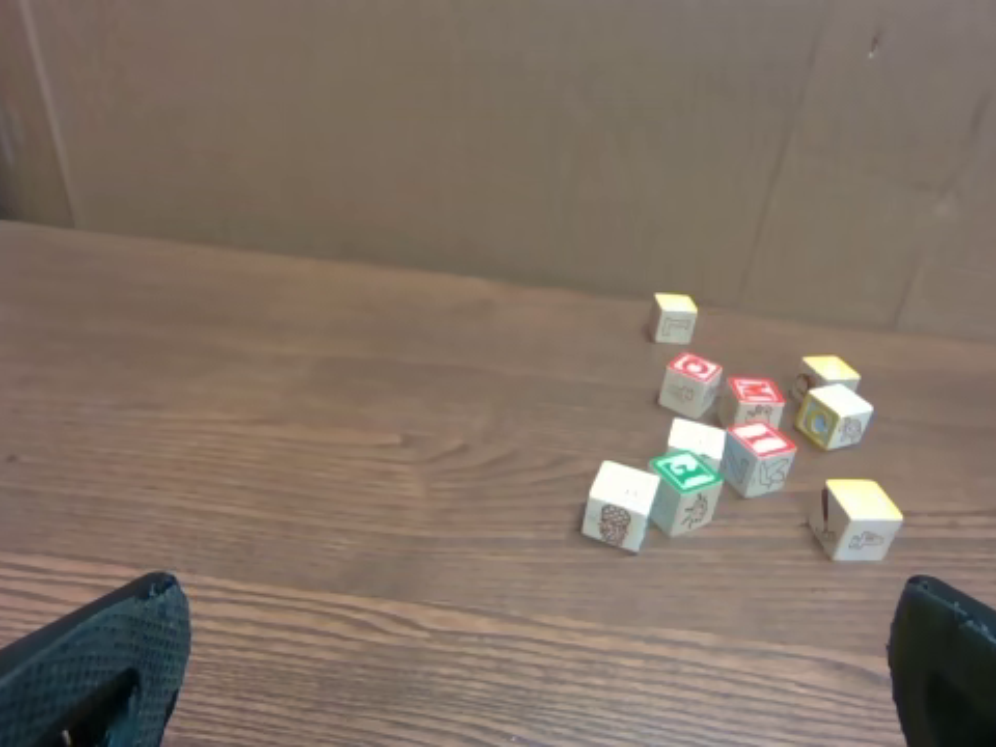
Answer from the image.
Tell me the sideways distance I'd have to cover to line up with the pale block at pixel <853, 521>. A rough figure will do.
right: 16 cm
Forward gap along the tool axis between gripper tips and the pale block at pixel <853, 521>? A rough figure will do.
about 20 cm
